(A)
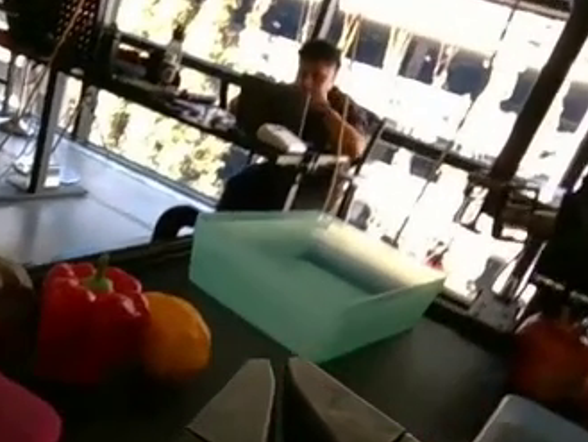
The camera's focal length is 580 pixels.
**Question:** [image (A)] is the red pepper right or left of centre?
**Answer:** left

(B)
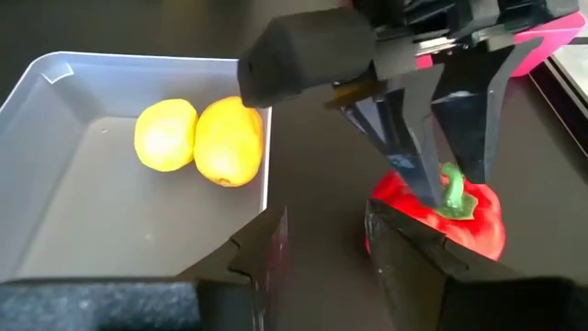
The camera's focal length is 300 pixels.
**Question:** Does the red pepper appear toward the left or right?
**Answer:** right

